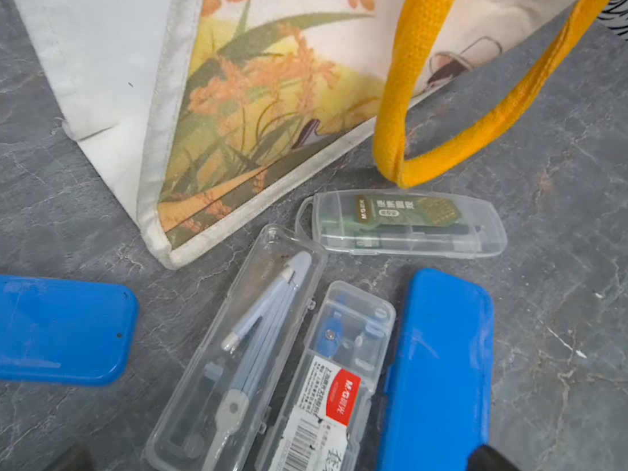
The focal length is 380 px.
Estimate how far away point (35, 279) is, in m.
0.21
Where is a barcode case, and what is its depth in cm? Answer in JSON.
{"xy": [321, 421], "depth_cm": 18.8}
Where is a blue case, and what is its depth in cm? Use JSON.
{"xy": [428, 414], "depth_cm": 19.5}
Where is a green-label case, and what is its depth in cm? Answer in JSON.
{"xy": [405, 223], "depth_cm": 25.2}
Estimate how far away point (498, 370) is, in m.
0.23
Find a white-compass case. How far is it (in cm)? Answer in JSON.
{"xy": [236, 362], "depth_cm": 20.4}
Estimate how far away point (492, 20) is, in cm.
17.1
